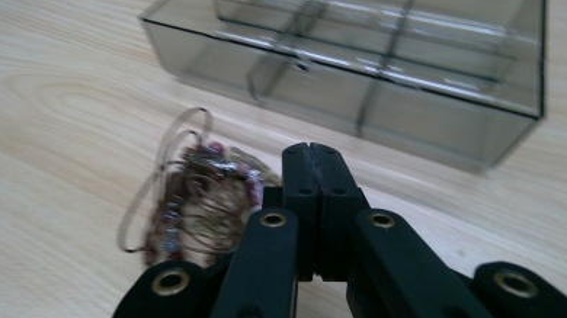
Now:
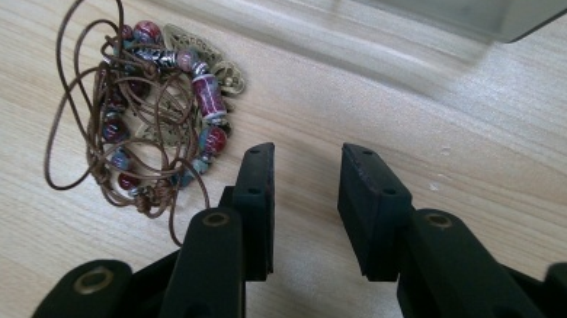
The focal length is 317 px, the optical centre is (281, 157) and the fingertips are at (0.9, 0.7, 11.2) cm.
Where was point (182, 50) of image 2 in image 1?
[241, 161]
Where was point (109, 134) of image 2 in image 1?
[168, 219]
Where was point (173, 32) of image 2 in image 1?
[235, 150]
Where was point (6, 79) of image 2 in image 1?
[92, 176]
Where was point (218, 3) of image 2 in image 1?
[268, 137]
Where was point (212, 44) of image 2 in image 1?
[264, 161]
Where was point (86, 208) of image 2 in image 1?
[121, 287]
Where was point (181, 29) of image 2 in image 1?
[240, 149]
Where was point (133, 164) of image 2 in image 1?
[180, 250]
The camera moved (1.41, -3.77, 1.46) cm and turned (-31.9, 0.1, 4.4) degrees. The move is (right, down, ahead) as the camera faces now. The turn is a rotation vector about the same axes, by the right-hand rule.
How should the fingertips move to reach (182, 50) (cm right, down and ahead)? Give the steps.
In image 1: (241, 161)
Lens distortion: small
With the camera's turn undone = (241, 161) rotated by (31.9, -0.1, -4.4) degrees = (227, -31)
Parallax in y = -31 - 50 = -81 px
Pixels from centre = -31 - 157 = -188 px
Depth = (focal length * move down - pixels from centre * move ahead) / parallax = (317 * (-3.77) - (-188) * 1.46) / (-81) = (-1195.09 - (-274.48)) / (-81) = -920.61 / (-81) = 11.4 cm
Right of the camera = (x - centre x) * depth / focal length = (182 - 281) * 11.4 / 317 = -3.6 cm
Down from the camera = (y - centre y) * depth / focal length = (50 - 157) * 11.4 / 317 = -3.8 cm
Offset = (right, down, depth) - fingertips = (-3.6, -3.8, 11.4) - (0.9, 0.7, 11.2) = (-4.5, -4.5, 0.2) cm
Between the fingers? no
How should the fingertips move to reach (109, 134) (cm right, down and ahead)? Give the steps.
In image 1: (168, 219)
Lens distortion: small
With the camera's turn undone = (168, 219) rotated by (31.9, -0.1, -4.4) degrees = (161, 46)
Parallax in y = 46 - 134 = -88 px
Pixels from centre = 46 - 157 = -111 px
Depth = (focal length * move down - pixels from centre * move ahead) / parallax = (317 * (-3.77) - (-111) * 1.46) / (-88) = (-1195.09 - (-162.06)) / (-88) = -1033.03 / (-88) = 11.7 cm
Right of the camera = (x - centre x) * depth / focal length = (109 - 281) * 11.7 / 317 = -6.3 cm
Down from the camera = (y - centre y) * depth / focal length = (134 - 157) * 11.7 / 317 = -0.8 cm
Offset = (right, down, depth) - fingertips = (-6.3, -0.8, 11.7) - (0.9, 0.7, 11.2) = (-7.2, -1.5, 0.5) cm
Between the fingers? no
